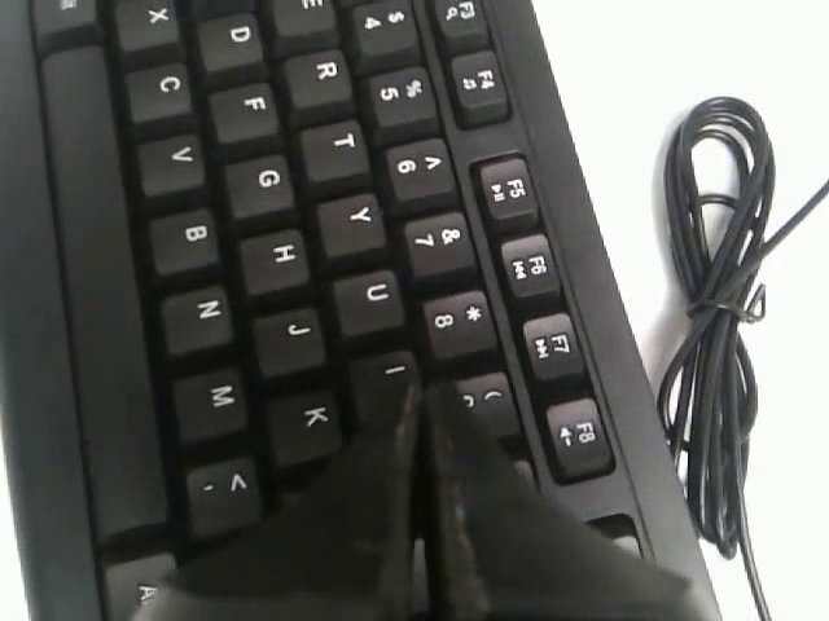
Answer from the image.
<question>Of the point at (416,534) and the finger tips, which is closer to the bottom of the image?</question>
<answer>The point at (416,534).</answer>
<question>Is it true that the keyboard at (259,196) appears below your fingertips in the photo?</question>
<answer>No.</answer>
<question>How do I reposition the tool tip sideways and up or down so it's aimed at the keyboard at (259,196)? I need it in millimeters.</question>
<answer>Left 37 millimetres, up 42 millimetres.</answer>
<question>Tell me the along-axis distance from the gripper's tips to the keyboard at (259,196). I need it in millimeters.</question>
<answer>45 millimetres.</answer>
